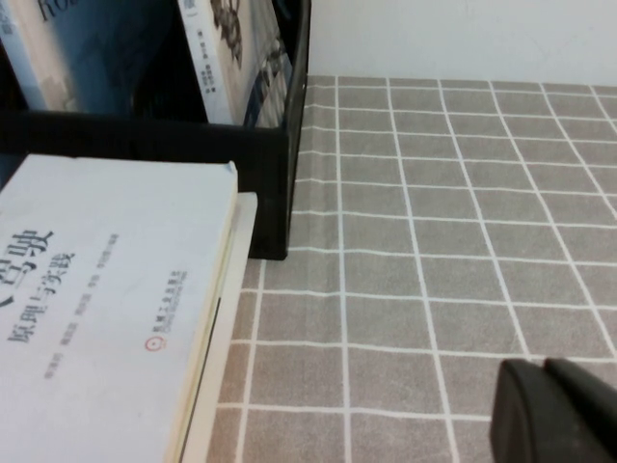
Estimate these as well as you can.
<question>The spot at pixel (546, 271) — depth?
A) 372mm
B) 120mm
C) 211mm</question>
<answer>A</answer>
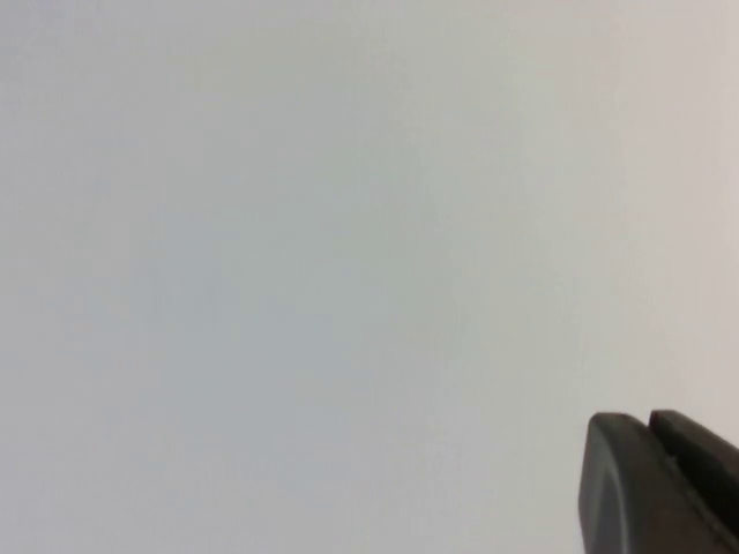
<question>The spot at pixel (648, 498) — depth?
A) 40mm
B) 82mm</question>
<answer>B</answer>
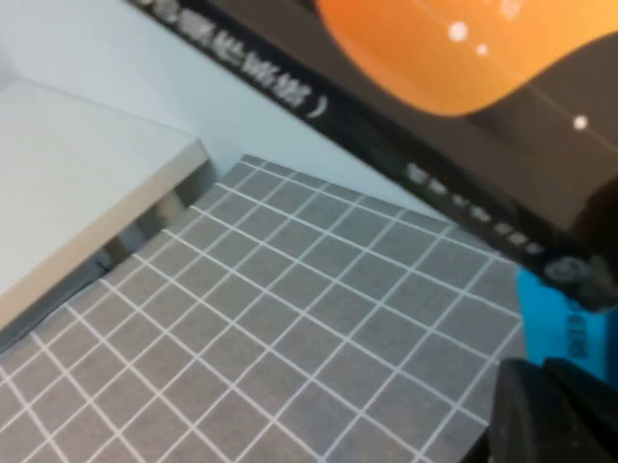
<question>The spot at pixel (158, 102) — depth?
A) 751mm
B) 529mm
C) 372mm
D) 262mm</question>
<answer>A</answer>
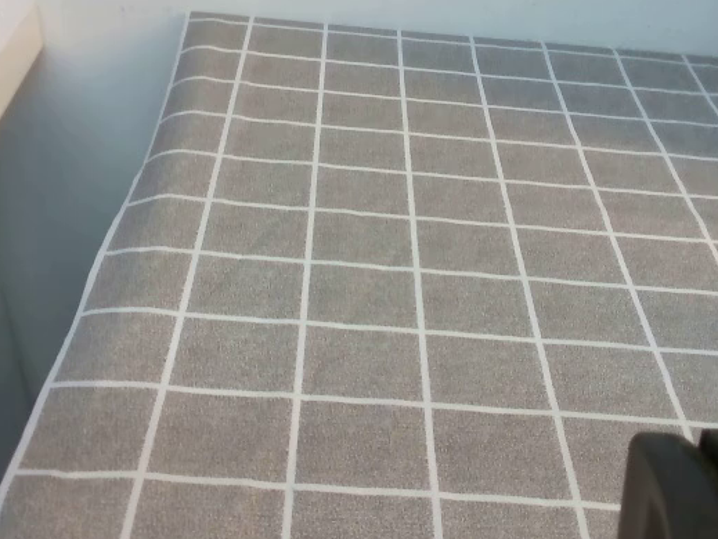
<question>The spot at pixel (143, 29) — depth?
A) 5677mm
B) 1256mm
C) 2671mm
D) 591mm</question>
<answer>D</answer>
